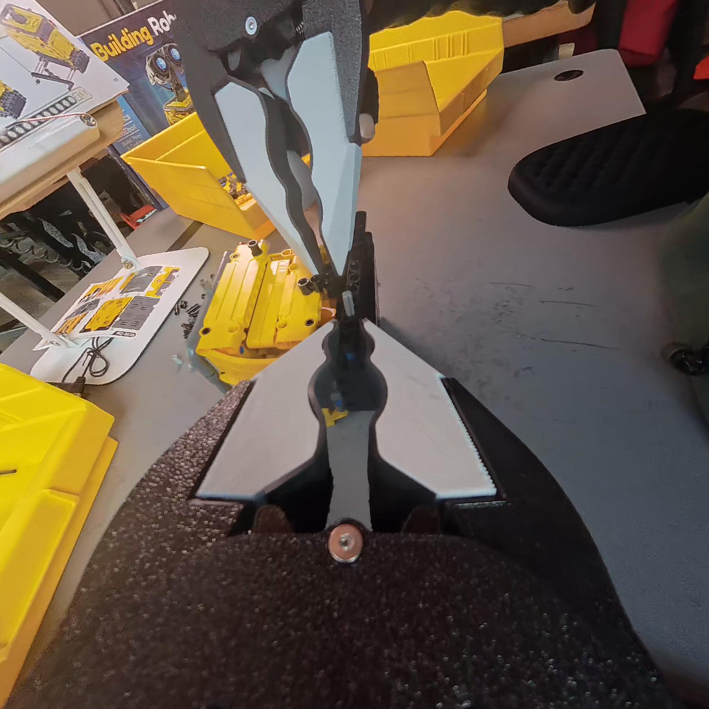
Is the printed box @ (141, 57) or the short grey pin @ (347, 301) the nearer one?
The short grey pin
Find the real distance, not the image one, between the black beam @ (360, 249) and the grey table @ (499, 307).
About 0.128 m
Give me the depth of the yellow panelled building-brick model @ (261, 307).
About 0.180 m
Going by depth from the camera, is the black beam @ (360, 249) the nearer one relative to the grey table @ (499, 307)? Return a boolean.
True
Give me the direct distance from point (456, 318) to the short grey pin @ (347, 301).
About 0.134 m
